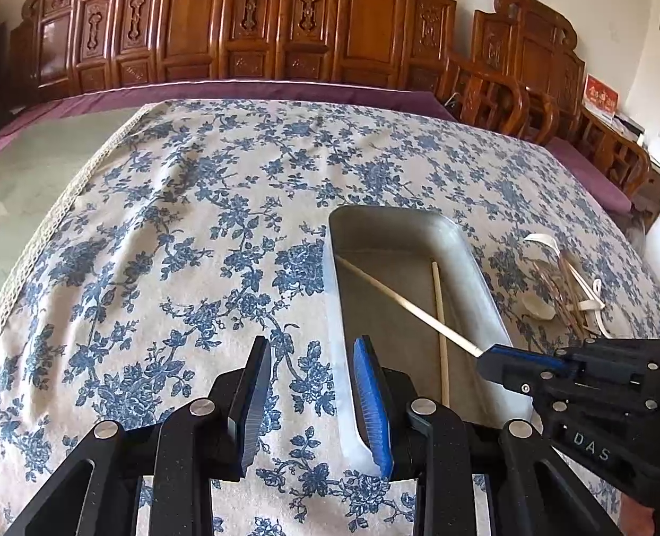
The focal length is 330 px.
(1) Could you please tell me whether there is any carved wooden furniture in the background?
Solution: Yes, there is carved wooden furniture in the background.
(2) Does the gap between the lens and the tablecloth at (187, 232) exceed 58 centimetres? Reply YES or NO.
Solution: NO
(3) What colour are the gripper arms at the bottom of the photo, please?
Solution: The gripper arms are mostly black.
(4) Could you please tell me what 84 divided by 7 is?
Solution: 84 divided by 7 is 12.
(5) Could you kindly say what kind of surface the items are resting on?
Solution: A table covered with a floral cloth
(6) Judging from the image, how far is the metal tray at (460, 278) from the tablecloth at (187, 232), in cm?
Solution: 27.0
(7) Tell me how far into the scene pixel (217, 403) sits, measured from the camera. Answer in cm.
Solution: 8.3
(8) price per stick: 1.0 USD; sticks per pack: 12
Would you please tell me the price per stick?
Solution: 1.0 USD
